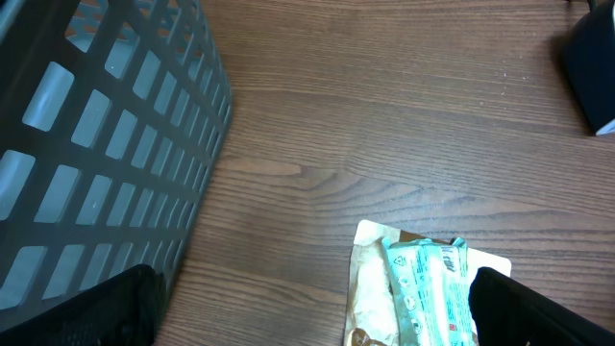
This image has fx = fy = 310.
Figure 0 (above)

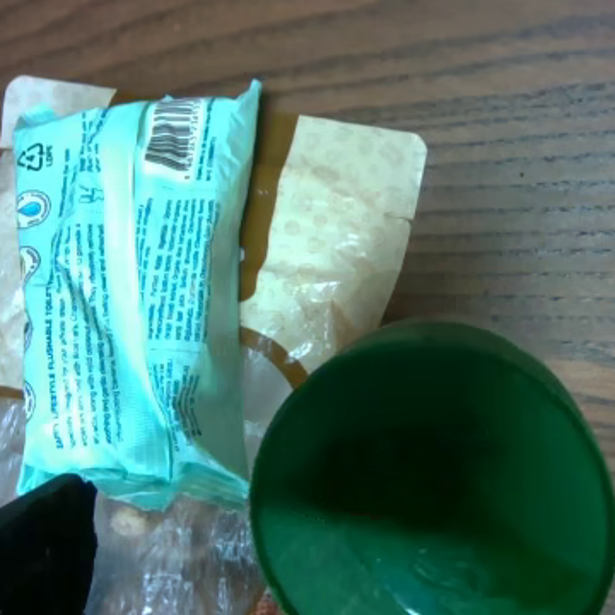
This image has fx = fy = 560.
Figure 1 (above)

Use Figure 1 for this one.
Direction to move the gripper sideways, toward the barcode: left.
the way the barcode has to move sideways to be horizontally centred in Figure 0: left.
